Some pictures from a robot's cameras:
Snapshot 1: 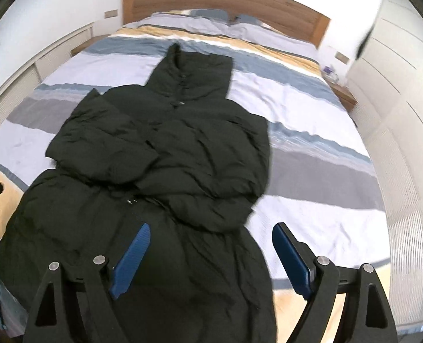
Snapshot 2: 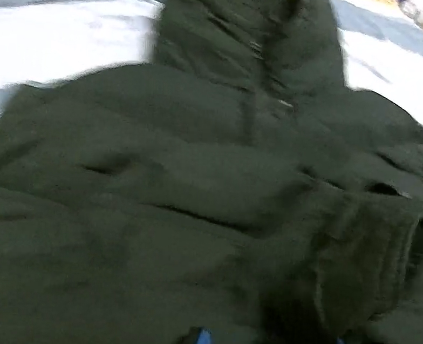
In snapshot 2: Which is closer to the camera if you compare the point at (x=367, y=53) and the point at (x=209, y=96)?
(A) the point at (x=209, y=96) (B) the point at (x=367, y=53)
A
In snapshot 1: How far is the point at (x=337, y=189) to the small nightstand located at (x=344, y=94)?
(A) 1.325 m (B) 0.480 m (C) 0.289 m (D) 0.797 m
A
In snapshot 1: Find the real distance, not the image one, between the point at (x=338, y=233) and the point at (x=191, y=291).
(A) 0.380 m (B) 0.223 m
A
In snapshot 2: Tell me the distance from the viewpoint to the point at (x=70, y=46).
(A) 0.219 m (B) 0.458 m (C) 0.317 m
B
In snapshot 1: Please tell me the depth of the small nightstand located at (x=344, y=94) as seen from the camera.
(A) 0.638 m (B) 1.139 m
B
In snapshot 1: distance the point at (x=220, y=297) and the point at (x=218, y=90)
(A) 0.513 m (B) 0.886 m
A
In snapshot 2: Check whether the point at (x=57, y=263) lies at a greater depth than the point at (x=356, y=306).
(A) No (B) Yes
B
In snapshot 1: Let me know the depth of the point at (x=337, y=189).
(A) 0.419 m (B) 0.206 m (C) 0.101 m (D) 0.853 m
A
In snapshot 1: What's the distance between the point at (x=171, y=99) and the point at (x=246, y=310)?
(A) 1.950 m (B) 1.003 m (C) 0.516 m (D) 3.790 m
C
